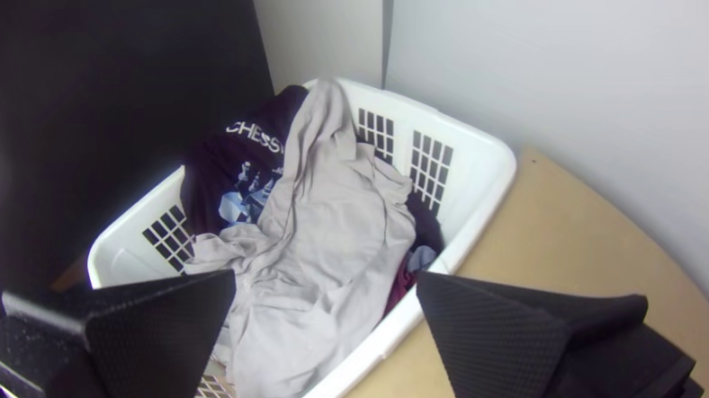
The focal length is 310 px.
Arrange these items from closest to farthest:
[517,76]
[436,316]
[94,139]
[436,316] → [517,76] → [94,139]

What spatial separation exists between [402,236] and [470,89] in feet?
1.099

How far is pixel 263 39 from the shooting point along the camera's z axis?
101.2 cm

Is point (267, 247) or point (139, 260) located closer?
point (139, 260)

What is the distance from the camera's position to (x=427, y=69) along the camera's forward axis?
634mm

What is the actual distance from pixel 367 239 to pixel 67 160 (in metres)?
0.895

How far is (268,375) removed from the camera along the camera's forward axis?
37.0cm

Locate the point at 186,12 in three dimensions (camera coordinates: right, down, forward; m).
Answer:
(-0.503, -0.587, 0.729)

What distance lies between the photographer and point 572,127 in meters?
0.454

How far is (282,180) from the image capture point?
0.567 metres

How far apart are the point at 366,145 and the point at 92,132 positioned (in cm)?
81.2

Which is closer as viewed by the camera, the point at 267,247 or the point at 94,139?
the point at 267,247

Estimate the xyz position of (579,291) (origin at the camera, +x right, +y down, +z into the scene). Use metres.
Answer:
(0.277, 0.110, 0.292)

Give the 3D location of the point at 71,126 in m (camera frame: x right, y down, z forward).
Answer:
(-0.805, -0.215, 0.595)

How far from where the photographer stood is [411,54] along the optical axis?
2.097 feet

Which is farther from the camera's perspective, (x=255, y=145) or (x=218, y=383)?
(x=255, y=145)

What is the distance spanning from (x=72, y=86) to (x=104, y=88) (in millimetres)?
109

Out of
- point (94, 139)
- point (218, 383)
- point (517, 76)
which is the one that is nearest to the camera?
point (218, 383)

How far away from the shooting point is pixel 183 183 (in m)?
0.442

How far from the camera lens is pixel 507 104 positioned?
0.543 meters

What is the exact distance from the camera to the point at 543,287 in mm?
300

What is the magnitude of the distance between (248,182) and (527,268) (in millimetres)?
461

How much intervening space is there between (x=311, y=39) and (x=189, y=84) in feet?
1.439
